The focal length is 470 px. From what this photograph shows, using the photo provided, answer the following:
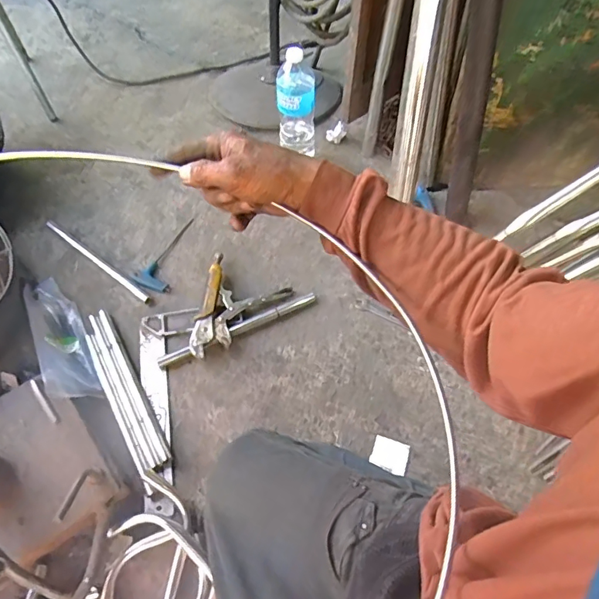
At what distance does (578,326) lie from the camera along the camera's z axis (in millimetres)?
296

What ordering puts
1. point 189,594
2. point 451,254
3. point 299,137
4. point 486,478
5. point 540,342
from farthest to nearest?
point 299,137 → point 486,478 → point 189,594 → point 451,254 → point 540,342

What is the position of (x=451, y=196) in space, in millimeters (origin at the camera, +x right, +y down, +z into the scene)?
(320, -217, 985)

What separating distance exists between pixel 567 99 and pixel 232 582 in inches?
40.40

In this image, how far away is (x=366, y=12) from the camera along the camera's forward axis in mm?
874

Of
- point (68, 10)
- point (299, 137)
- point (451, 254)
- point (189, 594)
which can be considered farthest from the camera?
point (68, 10)

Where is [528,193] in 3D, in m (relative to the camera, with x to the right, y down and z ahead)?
(0.536, -0.249, 1.091)

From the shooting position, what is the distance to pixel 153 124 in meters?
1.130

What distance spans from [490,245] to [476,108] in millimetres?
599

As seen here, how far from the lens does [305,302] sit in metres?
0.879

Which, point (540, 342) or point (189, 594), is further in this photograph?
point (189, 594)

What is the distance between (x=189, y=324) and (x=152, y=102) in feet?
2.120

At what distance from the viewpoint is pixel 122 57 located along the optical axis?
1313mm

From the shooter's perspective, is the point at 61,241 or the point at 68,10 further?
the point at 68,10

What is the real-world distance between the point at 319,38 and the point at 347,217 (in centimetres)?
97.0

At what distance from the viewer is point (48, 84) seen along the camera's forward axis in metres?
1.250

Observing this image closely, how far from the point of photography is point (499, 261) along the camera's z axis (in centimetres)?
38.8

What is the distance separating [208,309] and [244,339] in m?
0.084

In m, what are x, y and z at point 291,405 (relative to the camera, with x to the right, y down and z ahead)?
(-0.014, 0.183, 0.802)

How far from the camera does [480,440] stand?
771mm

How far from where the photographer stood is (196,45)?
140.4 centimetres

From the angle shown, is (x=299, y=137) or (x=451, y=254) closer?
(x=451, y=254)

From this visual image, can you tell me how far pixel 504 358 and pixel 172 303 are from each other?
0.668 m
